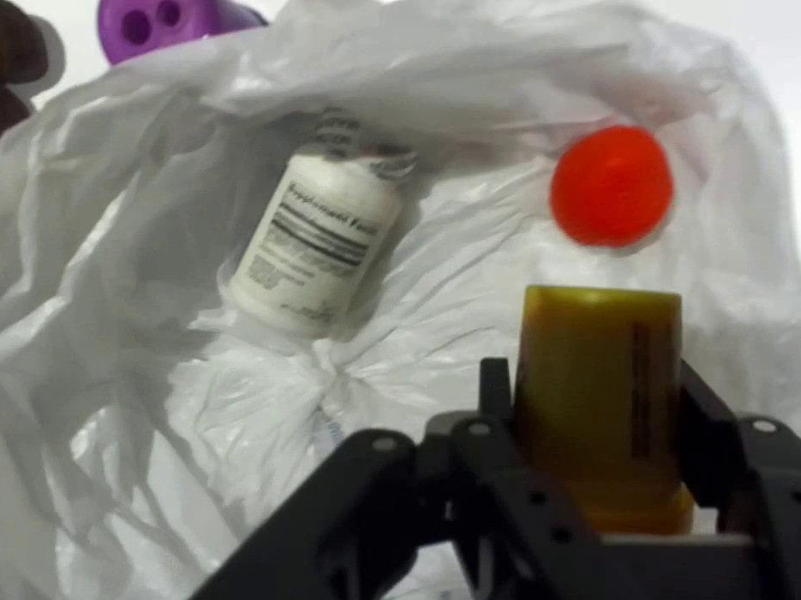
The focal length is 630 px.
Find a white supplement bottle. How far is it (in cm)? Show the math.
Position in the image: (336, 204)
Opposite edges: (275, 325), (357, 160)
Size in the image = sqrt((357 - 275)**2 + (325 - 160)**2) = 184 px
Real size ~ 6.9 cm
Distance from the camera = focal length * real size / size in the image = 630 * 6.9 / 184 = 23.6 cm
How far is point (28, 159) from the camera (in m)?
0.184
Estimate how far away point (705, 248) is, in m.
0.220
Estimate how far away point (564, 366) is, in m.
0.139
